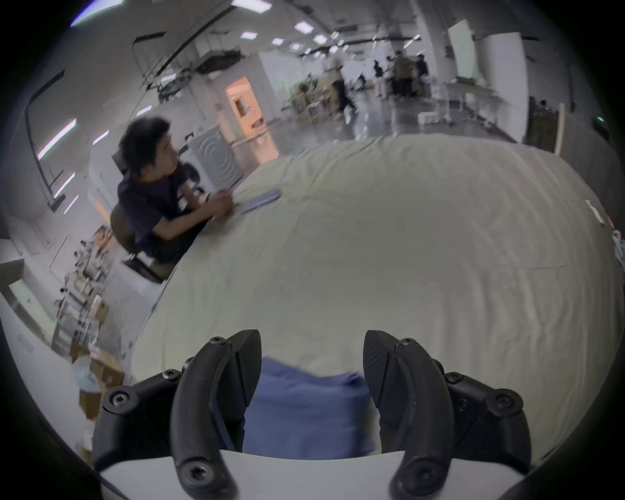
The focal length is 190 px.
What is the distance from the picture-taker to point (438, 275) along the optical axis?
26.9cm

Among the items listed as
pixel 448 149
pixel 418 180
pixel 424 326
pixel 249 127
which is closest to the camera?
pixel 424 326

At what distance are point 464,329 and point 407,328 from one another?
0.095m

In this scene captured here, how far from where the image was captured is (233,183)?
2.272 meters

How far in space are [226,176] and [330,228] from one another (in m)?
2.276

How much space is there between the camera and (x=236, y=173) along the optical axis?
2297 millimetres

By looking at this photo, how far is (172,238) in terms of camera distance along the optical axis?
0.563 metres

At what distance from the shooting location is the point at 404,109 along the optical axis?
3.157 m

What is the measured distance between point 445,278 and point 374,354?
0.253 meters

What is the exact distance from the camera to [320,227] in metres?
0.429

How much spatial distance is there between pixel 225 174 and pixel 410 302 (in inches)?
99.11

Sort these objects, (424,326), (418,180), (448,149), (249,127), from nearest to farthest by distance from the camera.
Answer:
(424,326) < (418,180) < (448,149) < (249,127)

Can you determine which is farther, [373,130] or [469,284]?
[373,130]

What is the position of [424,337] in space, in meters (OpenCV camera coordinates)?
(0.162, 0.126, 0.219)

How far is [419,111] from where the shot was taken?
288.1 cm

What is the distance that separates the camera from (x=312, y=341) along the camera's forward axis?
0.267 meters

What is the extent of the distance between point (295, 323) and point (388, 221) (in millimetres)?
283

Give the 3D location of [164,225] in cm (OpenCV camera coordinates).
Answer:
(-53.9, -9.2, 53.1)

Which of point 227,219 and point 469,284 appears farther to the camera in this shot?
point 227,219

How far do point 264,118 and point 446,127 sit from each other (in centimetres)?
601.0

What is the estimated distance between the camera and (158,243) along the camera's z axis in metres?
0.556

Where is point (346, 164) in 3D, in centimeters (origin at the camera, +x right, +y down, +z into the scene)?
(12.0, -30.8, 61.3)

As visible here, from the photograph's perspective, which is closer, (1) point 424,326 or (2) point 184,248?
(1) point 424,326
